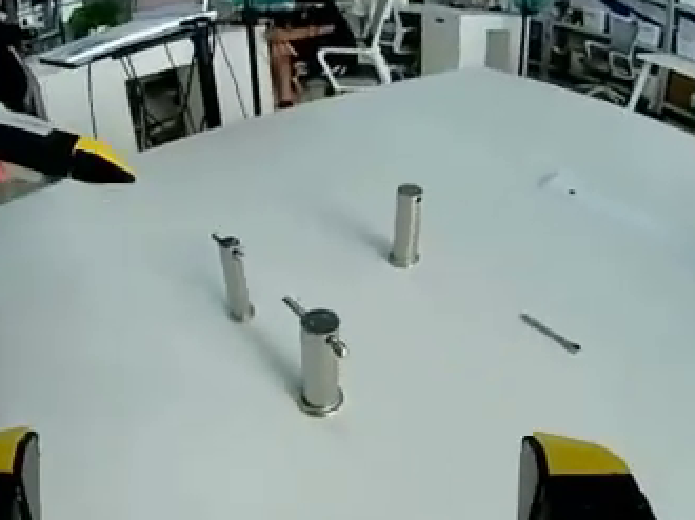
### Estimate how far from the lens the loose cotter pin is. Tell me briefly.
Somewhere near 29.4 cm.

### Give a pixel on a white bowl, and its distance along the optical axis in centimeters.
There isn't a white bowl in this view.

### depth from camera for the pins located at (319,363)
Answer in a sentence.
It's roughly 21.8 cm from the lens.

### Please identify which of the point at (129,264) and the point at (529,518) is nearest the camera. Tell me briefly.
Going with the point at (529,518).

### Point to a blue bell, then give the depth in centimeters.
I don't see any blue bell in this image.

